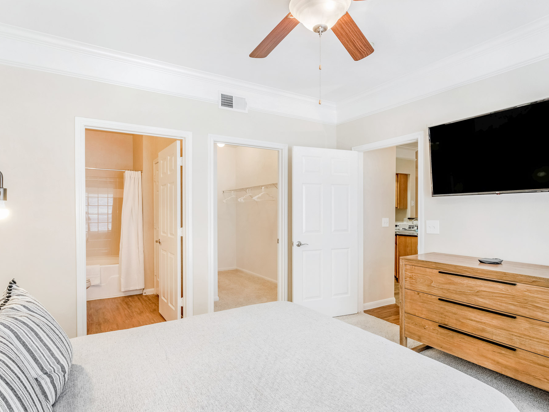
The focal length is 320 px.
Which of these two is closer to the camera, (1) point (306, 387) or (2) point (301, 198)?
(1) point (306, 387)

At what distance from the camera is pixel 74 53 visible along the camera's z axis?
2.62 m

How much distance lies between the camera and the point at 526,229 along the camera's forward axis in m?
2.34

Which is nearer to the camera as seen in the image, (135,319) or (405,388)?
(405,388)

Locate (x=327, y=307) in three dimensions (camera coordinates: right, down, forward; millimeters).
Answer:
(615, 1171, 3651)

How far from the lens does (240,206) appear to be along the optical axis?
21.1ft

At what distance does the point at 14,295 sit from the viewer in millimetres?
1327

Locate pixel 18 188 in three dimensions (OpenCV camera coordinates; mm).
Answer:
(-1925, -134, 2451)

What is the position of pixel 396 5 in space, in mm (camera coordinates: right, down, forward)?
(801, -1315, 2069)

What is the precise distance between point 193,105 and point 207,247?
1412mm

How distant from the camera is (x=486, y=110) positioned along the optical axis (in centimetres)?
258

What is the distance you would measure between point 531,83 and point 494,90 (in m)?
0.25

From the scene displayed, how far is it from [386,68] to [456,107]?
74 cm

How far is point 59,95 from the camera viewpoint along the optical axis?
8.51ft

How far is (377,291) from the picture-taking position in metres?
4.12

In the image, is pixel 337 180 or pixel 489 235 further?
pixel 337 180

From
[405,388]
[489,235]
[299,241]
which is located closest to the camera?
[405,388]

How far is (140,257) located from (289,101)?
3024mm

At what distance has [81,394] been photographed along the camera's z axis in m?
1.10

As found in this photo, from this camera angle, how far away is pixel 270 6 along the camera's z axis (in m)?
2.11

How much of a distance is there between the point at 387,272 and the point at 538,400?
2244 mm

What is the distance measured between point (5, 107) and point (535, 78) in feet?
12.9

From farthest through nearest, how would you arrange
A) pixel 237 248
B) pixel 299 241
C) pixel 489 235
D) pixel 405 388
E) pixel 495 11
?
pixel 237 248
pixel 299 241
pixel 489 235
pixel 495 11
pixel 405 388
